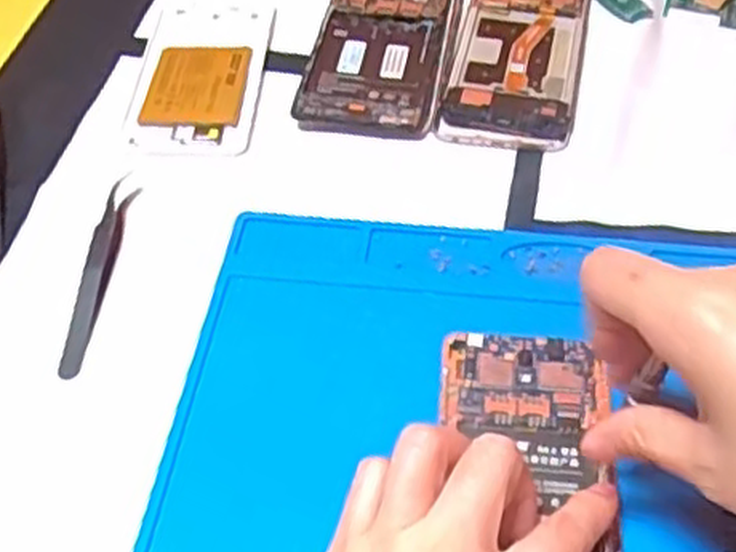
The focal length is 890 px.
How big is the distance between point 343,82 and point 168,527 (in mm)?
268

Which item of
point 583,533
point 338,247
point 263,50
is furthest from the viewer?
point 263,50

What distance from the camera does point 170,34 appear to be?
1.810 feet

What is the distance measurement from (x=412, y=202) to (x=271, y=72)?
0.410 feet

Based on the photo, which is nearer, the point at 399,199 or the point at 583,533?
the point at 583,533

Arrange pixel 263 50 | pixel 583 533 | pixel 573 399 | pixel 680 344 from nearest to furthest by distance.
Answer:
pixel 680 344, pixel 583 533, pixel 573 399, pixel 263 50

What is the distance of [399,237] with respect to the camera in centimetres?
44.0

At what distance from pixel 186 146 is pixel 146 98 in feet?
0.161

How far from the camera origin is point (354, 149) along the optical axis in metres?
0.489

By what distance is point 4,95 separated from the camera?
1.739 ft

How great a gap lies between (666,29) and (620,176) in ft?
0.447

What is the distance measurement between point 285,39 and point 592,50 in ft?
0.607

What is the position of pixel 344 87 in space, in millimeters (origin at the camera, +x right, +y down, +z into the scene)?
(-13, -106, 504)

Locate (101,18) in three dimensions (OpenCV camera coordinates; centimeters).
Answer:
(-16.6, -16.0, 56.3)

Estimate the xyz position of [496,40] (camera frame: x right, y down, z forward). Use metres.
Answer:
(0.076, -0.139, 0.529)

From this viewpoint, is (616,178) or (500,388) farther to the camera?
(616,178)

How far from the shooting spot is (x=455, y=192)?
478 mm

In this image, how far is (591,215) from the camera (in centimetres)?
45.2

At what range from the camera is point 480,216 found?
475 millimetres

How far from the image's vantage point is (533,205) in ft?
1.481

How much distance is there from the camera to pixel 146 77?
52.3cm

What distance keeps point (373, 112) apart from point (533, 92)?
91 millimetres
